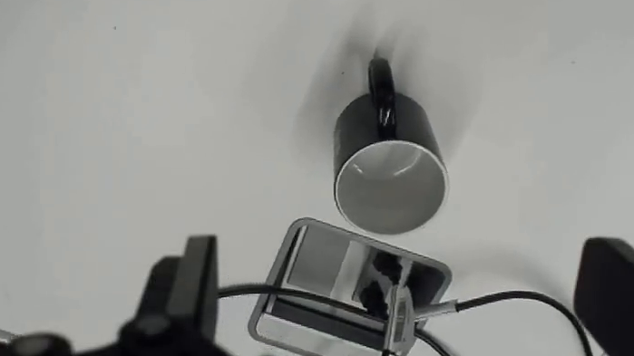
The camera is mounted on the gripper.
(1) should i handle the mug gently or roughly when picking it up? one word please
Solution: gently
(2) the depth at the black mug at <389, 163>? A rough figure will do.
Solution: 557 mm
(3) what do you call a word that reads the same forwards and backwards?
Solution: a palindrome
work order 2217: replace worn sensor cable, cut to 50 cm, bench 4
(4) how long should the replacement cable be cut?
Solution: the cable should be cut to 50 cm.
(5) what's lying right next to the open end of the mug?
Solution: a shiny, rounded rectangular object
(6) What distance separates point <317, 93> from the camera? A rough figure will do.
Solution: 556 mm
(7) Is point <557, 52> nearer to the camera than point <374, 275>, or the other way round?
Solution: Point <557, 52>
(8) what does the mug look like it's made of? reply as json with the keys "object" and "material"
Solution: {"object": "mug", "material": "ceramic"}
